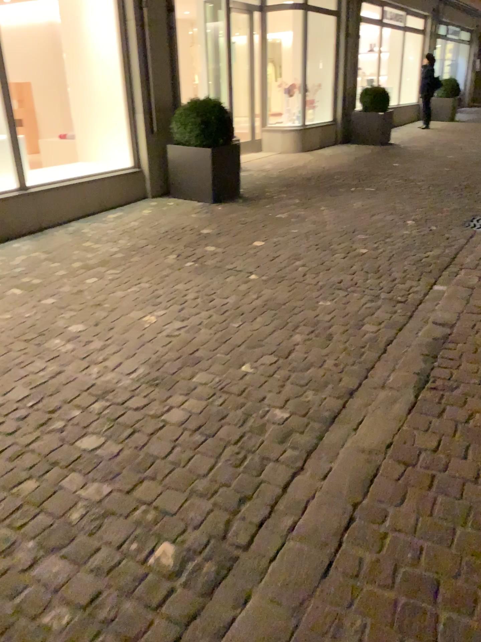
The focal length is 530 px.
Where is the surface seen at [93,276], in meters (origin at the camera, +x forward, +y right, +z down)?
(3.88, -1.07, -0.28)

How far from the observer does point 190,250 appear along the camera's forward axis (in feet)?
14.4

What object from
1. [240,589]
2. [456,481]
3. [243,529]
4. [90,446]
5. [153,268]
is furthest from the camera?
[153,268]

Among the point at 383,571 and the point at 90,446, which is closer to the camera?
the point at 383,571

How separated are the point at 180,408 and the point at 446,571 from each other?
1218 millimetres

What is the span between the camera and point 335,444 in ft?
6.94

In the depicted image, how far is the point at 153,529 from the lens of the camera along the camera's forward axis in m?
1.72

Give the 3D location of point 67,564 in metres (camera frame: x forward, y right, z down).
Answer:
(1.60, -0.52, 0.75)

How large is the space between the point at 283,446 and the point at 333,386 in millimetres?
512

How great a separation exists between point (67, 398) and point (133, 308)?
3.32ft

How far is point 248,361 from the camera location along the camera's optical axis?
8.92ft

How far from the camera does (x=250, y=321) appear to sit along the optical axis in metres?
3.15

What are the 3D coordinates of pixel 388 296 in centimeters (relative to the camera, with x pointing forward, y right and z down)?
(348, 97, -12)

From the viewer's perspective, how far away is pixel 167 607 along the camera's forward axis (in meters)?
1.47

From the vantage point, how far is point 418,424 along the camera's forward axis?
220 centimetres

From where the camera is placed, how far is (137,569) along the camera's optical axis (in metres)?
1.58

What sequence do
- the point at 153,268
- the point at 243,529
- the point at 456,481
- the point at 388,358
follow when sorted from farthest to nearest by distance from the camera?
the point at 153,268, the point at 388,358, the point at 456,481, the point at 243,529

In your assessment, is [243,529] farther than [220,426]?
No

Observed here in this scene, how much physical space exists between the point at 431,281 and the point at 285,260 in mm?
1078

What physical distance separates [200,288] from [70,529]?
6.93 ft

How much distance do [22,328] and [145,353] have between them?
32.4 inches

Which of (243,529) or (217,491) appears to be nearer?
(243,529)

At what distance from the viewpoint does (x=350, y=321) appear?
314cm
